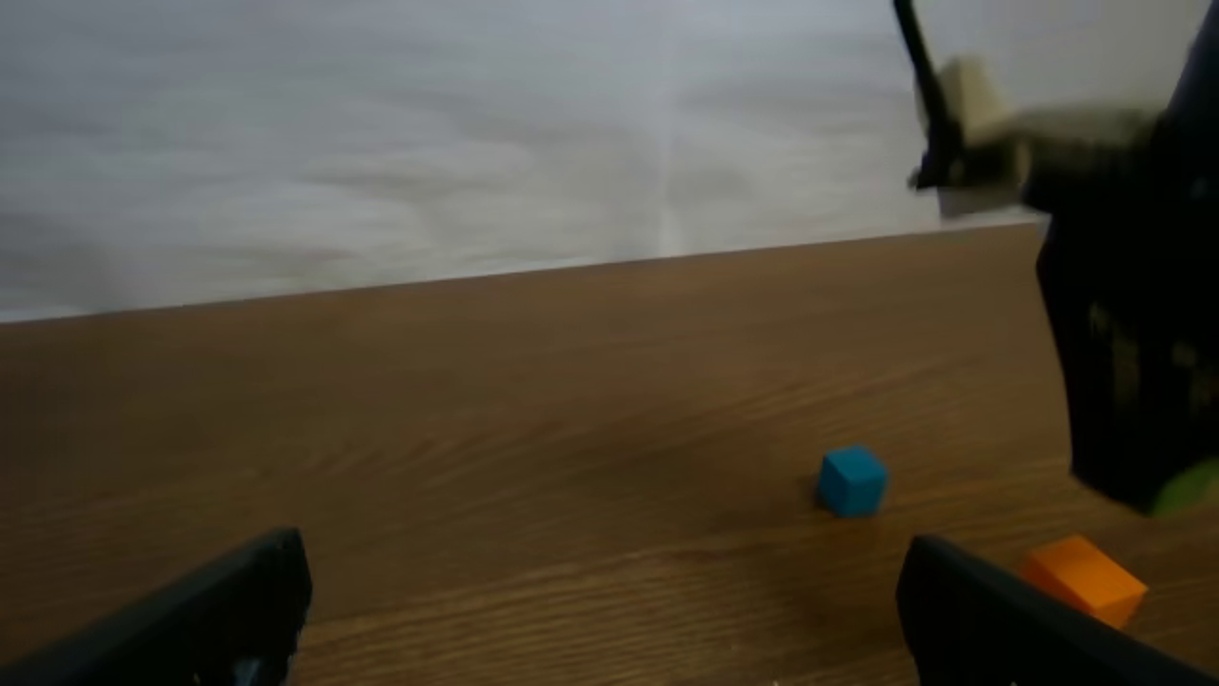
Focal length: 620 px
The blue cube at pixel <852, 483> width?

Close to 3.8 cm.

depth from camera for the orange cube at pixel <1084, 576>

Its depth is about 23.2 cm.

What's the z-distance of the blue cube at pixel <852, 483> from the camera?

34.0 cm or so.

The orange cube at pixel <1084, 576> and the blue cube at pixel <852, 483>: distance?

Looks like 11.7 cm.

